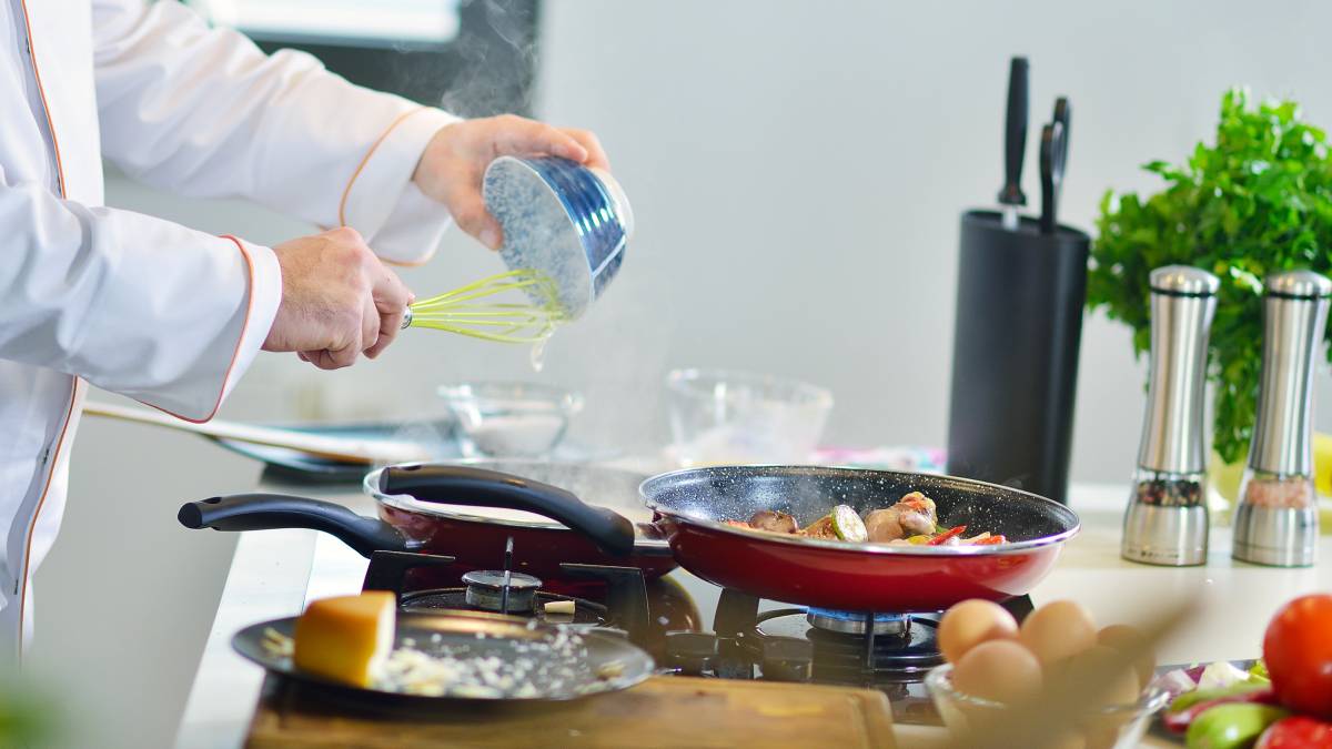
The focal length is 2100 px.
Q1. What's your best estimate of how long the pepper grinder at x=1173, y=425 is (metres)? Digits only.
A1. 0.23

Q2. Any idea how wide the black knife block at x=1017, y=352 is (metres)? Digits only.
A2. 0.10

Q3. So which is further, the pepper grinder at x=1173, y=425 or the red frying pan at x=857, y=563?
A3. pepper grinder

